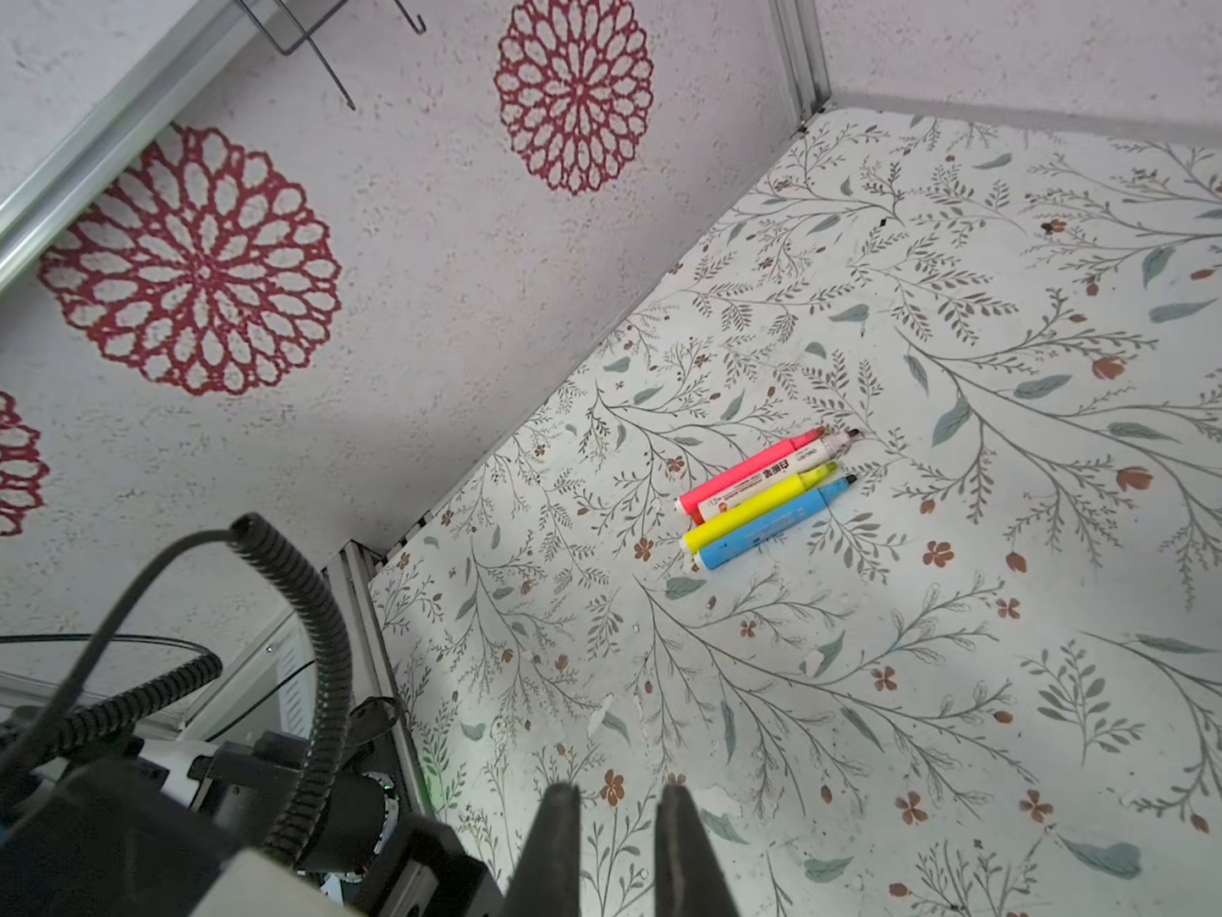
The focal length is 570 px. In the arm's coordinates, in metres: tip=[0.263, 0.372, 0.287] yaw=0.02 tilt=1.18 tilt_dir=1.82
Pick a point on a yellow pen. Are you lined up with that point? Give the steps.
Yellow pen: pixel (798, 484)
Spot straight below the gripper: (881, 908)
Error right in the image ≈ 0.011 m, after correcting for the viewing angle (in raw pixels, the point is left of the landing spot)
Error up in the image ≈ 0.232 m
Image right, in the arm's axes = (cos(yaw), sin(yaw)) = (cos(0.02), sin(0.02)) = (1.000, 0.020)
Image up, in the arm's axes = (-sin(yaw), cos(yaw)) = (-0.020, 1.000)
Move = error right * image right + error up * image up = 0.011 * (1.000, 0.020) + 0.232 * (-0.020, 1.000) = (0.006, 0.232) m
Target = tip + move = (0.263, 0.372) + (0.006, 0.232) = (0.269, 0.604) m
Distance to move = sqrt(0.006^2 + 0.232^2) = 0.232 m
Lined up (within 0.02 m)? 0.232 >= 0.02, so no
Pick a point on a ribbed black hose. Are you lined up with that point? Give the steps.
Ribbed black hose: pixel (262, 544)
Spot straight below the gripper: (881, 908)
Error right in the image ≈ -0.083 m
Error up in the image ≈ 0.061 m
Image right, in the arm's axes = (cos(yaw), sin(yaw)) = (cos(0.02), sin(0.02)) = (1.000, 0.020)
Image up, in the arm's axes = (-sin(yaw), cos(yaw)) = (-0.020, 1.000)
Move = error right * image right + error up * image up = -0.083 * (1.000, 0.020) + 0.061 * (-0.020, 1.000) = (-0.084, 0.059) m
Target = tip + move = (0.263, 0.372) + (-0.084, 0.059) = (0.179, 0.431) m
Distance to move = sqrt((-0.084)^2 + 0.059^2) = 0.103 m
Lined up (within 0.02 m)? 0.103 >= 0.02, so no
